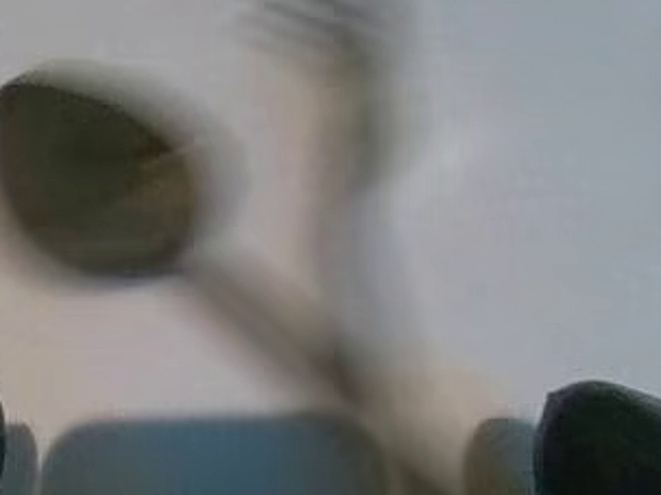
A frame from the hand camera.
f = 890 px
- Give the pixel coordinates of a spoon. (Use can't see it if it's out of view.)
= (x=99, y=177)
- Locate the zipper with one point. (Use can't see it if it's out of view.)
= can't see it
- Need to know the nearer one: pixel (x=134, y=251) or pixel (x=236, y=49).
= pixel (x=134, y=251)
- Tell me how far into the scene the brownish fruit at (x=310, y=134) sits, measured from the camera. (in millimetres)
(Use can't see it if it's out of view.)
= can't see it
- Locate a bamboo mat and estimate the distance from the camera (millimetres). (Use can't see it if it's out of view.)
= can't see it
